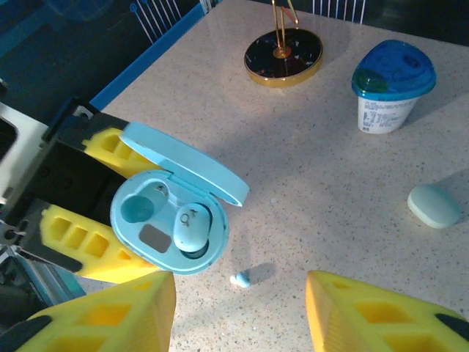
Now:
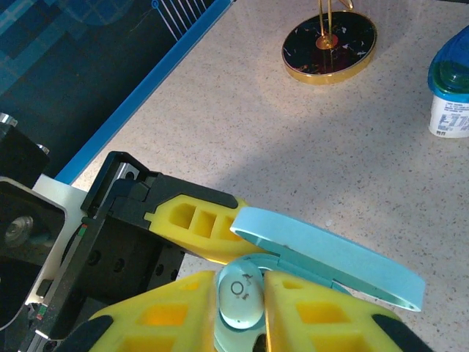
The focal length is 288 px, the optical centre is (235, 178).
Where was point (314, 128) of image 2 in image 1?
[266, 123]
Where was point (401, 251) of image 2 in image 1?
[329, 222]
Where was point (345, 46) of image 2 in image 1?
[297, 56]
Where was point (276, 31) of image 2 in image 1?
[241, 41]
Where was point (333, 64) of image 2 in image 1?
[287, 72]
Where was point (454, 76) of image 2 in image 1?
[368, 80]
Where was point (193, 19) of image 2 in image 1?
[168, 25]
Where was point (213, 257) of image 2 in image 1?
moved
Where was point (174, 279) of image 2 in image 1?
moved
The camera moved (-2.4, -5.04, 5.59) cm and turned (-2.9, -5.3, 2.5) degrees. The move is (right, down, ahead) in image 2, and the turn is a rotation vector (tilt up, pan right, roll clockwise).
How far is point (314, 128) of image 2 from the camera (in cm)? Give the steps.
Same point in image 1: (266, 123)
Lens distortion: small
Corrected for the turn = (266, 123) rotated by (2.9, 5.3, -2.5) degrees = (291, 105)
Disparity in x = 291 - 314 = -23 px
Pixels from centre = 291 - 235 = 56 px
Depth = (focal length · move right - pixels from centre · move ahead) / disparity = (288 · (-2.4) - 56 · 5.59) / (-23) = (-691.2 - 313.04) / (-23) = -1004.24 / (-23) = 43.7 cm
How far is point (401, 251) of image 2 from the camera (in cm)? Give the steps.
Same point in image 1: (329, 222)
Lens distortion: small
Corrected for the turn = (329, 222) rotated by (2.9, 5.3, -2.5) degrees = (360, 204)
Disparity in y = 204 - 251 = -47 px
Pixels from centre = 204 - 178 = 26 px
Depth = (focal length · move down - pixels from centre · move ahead) / disparity = (288 · (-5.04) - 26 · 5.59) / (-47) = (-1451.52 - 145.34) / (-47) = -1596.86 / (-47) = 34.0 cm
